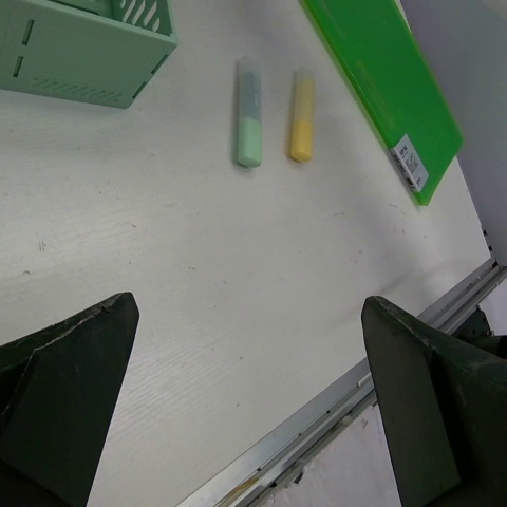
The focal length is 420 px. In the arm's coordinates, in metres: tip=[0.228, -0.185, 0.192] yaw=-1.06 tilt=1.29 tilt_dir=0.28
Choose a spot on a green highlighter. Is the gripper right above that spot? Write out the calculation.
Green highlighter: at (247, 66)
Spot straight below the gripper: (92, 346)
Offset right in the picture ≈ 0.104 m
Offset up in the picture ≈ 0.279 m
Picture right, in the arm's axes = (cos(yaw), sin(yaw)) = (cos(-1.06), sin(-1.06)) = (0.489, -0.872)
Picture up, in the arm's axes = (-sin(yaw), cos(yaw)) = (0.872, 0.489)
Move = offset right × picture right + offset up × picture up = 0.104 × (0.489, -0.872) + 0.279 × (0.872, 0.489) = (0.294, 0.046) m
New position = tip + move = (0.228, -0.185) + (0.294, 0.046) = (0.522, -0.139) m
Length of the move = √(0.294² + 0.046²) = 0.298 m
Lined up (within 0.02 m)? 0.298 ≥ 0.02, so no
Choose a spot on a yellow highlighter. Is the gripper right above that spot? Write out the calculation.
Yellow highlighter: at (304, 79)
Spot straight below the gripper: (92, 346)
Offset right in the picture ≈ 0.180 m
Offset up in the picture ≈ 0.304 m
Picture right, in the arm's axes = (cos(yaw), sin(yaw)) = (cos(-1.06), sin(-1.06)) = (0.489, -0.872)
Picture up, in the arm's axes = (-sin(yaw), cos(yaw)) = (0.872, 0.489)
Move = offset right × picture right + offset up × picture up = 0.180 × (0.489, -0.872) + 0.304 × (0.872, 0.489) = (0.353, -0.008) m
New position = tip + move = (0.228, -0.185) + (0.353, -0.008) = (0.581, -0.193) m
Length of the move = √(0.353² + (-0.008)²) = 0.353 m
Lined up (within 0.02 m)? 0.353 ≥ 0.02, so no
